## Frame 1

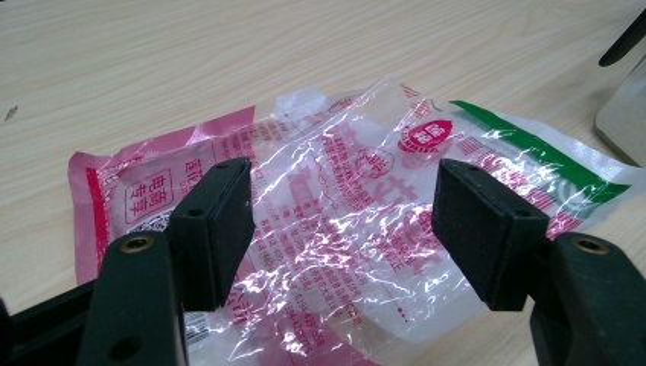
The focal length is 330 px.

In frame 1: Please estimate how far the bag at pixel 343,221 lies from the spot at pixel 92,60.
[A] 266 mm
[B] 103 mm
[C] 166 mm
[A]
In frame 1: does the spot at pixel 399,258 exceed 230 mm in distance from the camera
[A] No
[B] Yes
[A]
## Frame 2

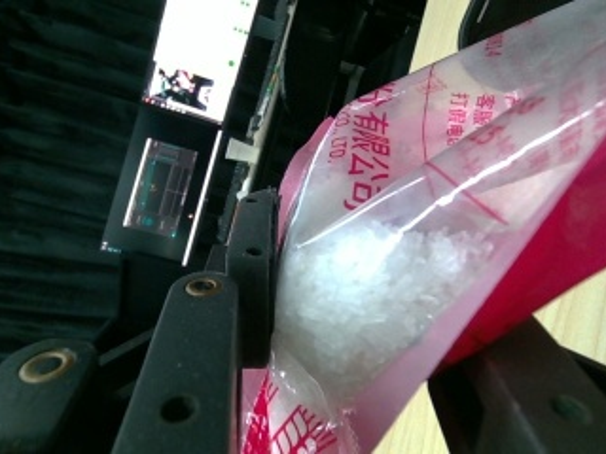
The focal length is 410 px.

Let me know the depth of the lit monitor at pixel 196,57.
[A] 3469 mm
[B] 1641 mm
[B]
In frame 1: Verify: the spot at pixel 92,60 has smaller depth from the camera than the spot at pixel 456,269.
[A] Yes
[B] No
[B]
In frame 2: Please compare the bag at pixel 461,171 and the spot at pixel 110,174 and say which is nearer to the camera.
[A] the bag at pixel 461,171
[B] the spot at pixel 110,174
[A]
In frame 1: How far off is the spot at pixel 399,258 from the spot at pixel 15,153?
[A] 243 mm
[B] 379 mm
[A]
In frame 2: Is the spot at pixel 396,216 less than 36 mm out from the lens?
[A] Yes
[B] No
[B]
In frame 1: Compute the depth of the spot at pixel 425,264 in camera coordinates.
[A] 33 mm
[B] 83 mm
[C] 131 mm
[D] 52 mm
[C]
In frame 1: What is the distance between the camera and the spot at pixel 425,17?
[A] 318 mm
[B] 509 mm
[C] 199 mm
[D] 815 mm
[A]
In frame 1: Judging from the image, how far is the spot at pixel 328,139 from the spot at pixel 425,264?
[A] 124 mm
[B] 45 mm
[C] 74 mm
[C]
